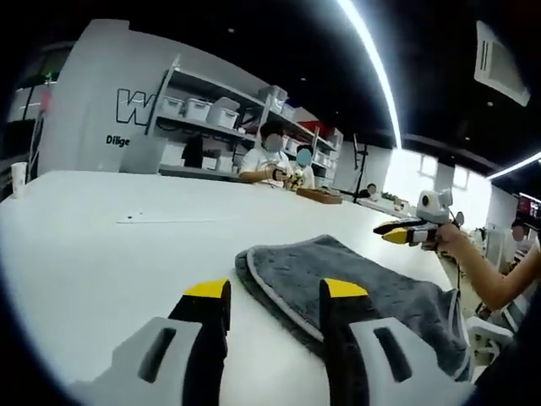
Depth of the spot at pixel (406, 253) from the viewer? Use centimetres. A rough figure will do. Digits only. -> 45
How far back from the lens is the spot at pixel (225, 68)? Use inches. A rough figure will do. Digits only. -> 90
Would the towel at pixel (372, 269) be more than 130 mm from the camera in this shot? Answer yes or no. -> yes
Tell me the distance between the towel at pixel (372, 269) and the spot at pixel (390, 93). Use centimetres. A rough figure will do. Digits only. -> 296
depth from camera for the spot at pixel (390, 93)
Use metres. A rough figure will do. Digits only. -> 1.94
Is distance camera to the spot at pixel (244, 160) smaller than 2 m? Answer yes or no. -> yes
